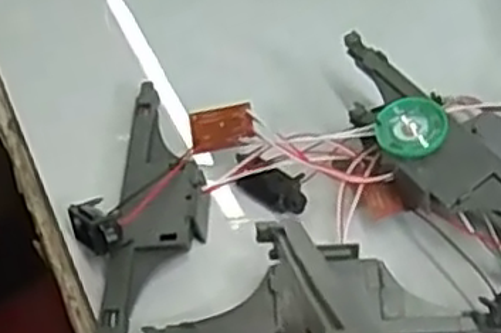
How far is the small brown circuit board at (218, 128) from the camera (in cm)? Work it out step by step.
Endpoints: (190, 135), (255, 122)
Actual span ≈ 2.9 cm
Apparent span = √((255 - 190)² + (135 - 122)²) = 66 px
Focal length ≈ 850 px
Depth = focal length · actual span / apparent span = 850 · 2.9 / 66 = 37.3 cm
